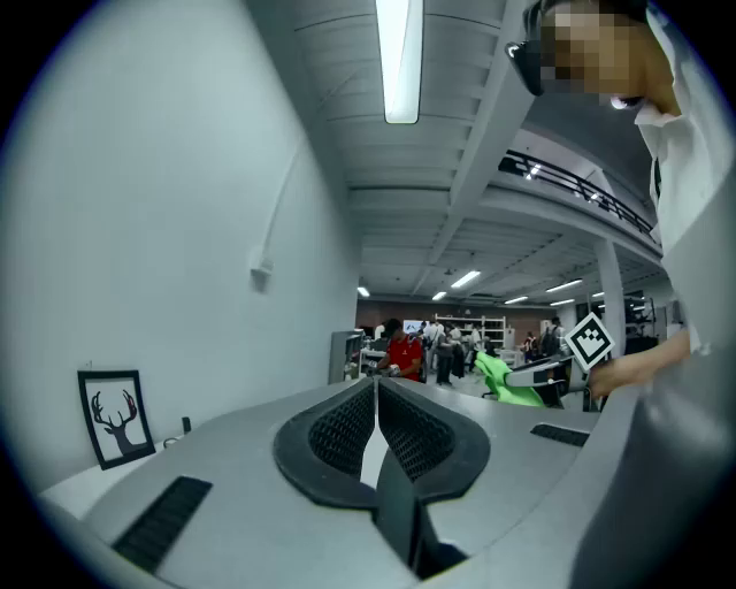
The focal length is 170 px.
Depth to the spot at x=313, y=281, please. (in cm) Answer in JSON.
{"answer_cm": 116.1}
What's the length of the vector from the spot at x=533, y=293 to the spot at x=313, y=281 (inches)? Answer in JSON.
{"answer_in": 218.9}
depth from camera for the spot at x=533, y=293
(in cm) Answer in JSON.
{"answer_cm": 386.7}
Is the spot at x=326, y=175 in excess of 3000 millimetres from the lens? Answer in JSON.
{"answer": false}
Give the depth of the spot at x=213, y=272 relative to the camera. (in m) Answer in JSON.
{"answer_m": 0.429}
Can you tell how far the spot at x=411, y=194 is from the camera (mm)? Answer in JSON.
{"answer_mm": 1766}
